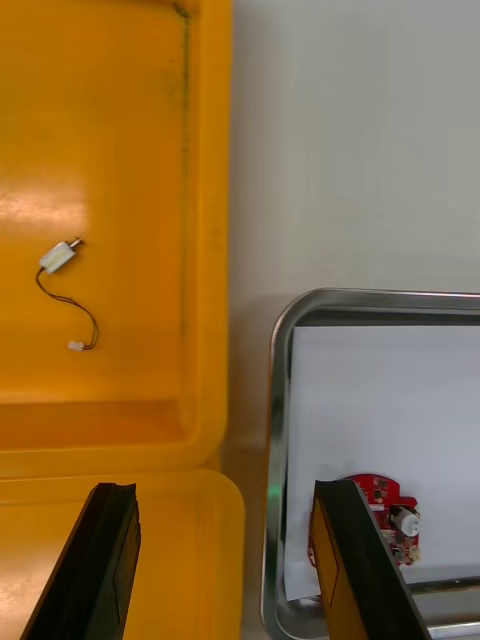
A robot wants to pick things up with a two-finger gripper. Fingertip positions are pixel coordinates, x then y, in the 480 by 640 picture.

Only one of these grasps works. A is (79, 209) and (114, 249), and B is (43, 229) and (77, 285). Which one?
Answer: B

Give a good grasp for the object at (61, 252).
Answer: [[47, 234], [82, 274]]

